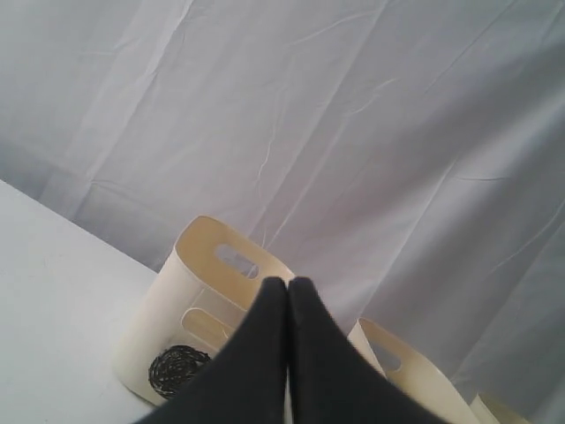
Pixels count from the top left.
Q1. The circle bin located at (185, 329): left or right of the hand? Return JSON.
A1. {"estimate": "left"}

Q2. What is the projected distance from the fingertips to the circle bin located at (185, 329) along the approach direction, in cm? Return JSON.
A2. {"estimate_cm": 25.1}

